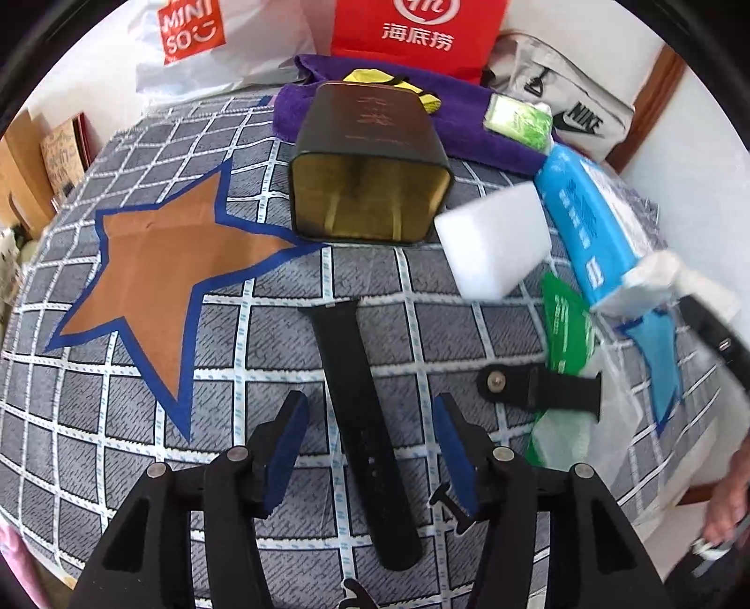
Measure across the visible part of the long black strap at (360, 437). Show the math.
Actual span ≈ 2.1 cm
Opposite edges: (341, 443), (387, 429)
Apparent span = √((387 − 341)² + (443 − 429)²) = 48 px
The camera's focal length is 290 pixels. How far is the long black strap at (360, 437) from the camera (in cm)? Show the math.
Distance = focal length × actual span / apparent span = 290 × 2.1 / 48 = 12.7 cm
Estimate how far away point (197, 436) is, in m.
0.107
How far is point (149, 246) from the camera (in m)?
0.141
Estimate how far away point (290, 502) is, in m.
0.103
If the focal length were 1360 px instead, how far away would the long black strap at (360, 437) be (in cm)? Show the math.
Distance = focal length × actual span / apparent span = 1360 × 2.1 / 48 = 59.5 cm
